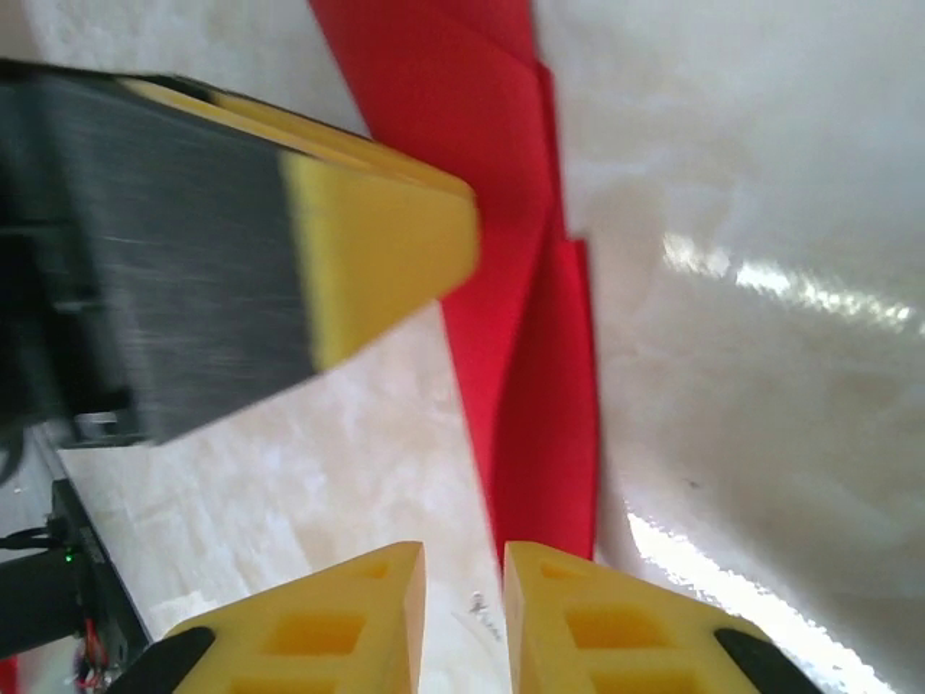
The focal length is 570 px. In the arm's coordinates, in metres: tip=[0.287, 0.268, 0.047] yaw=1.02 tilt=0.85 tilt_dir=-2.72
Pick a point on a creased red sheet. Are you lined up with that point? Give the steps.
Creased red sheet: pixel (451, 87)
Where the gripper would land if lowered vertically: (583, 519)
Gap right in the image ~ -0.034 m
Gap up in the image ~ 0.099 m
Image right, in the arm's axes = (cos(yaw), sin(yaw)) = (cos(1.02), sin(1.02)) = (0.523, 0.852)
Image up, in the arm's axes = (-sin(yaw), cos(yaw)) = (-0.852, 0.523)
Move = gap right * image right + gap up * image up = -0.034 * (0.523, 0.852) + 0.099 * (-0.852, 0.523) = (-0.102, 0.023) m
Goal = tip + move = (0.287, 0.268) + (-0.102, 0.023) = (0.185, 0.291) m
Distance to move = sqrt((-0.102)**2 + 0.023**2) = 0.105 m
Lined up (within 0.02 m)? 0.105 >= 0.02, so no
